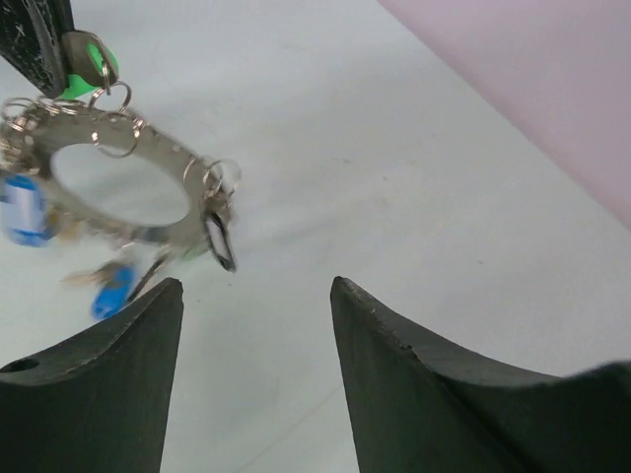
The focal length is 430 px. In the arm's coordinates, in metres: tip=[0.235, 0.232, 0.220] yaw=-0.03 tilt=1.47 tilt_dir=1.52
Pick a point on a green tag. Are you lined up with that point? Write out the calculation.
Green tag: at (79, 88)
Where the gripper would land if it went straight down: (207, 408)
Offset right in the image ≈ -0.081 m
Offset up in the image ≈ 0.091 m
Image right, in the arm's axes = (cos(yaw), sin(yaw)) = (cos(-0.03), sin(-0.03)) = (1.000, -0.030)
Image up, in the arm's axes = (-sin(yaw), cos(yaw)) = (0.030, 1.000)
Move = offset right * image right + offset up * image up = -0.081 * (1.000, -0.030) + 0.091 * (0.030, 1.000) = (-0.078, 0.093) m
Target = tip + move = (0.235, 0.232) + (-0.078, 0.093) = (0.157, 0.325) m
Distance to move = sqrt((-0.078)^2 + 0.093^2) = 0.121 m
Lined up (within 0.02 m)? 0.121 >= 0.02, so no
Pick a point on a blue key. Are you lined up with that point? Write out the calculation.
Blue key: at (111, 298)
Where the gripper would land if it went straight down: (207, 408)
Offset right in the image ≈ -0.083 m
Offset up in the image ≈ 0.080 m
Image right, in the arm's axes = (cos(yaw), sin(yaw)) = (cos(-0.03), sin(-0.03)) = (1.000, -0.030)
Image up, in the arm's axes = (-sin(yaw), cos(yaw)) = (0.030, 1.000)
Move = offset right * image right + offset up * image up = -0.083 * (1.000, -0.030) + 0.080 * (0.030, 1.000) = (-0.081, 0.082) m
Target = tip + move = (0.235, 0.232) + (-0.081, 0.082) = (0.154, 0.314) m
Distance to move = sqrt((-0.081)^2 + 0.082^2) = 0.115 m
Lined up (within 0.02 m)? 0.115 >= 0.02, so no
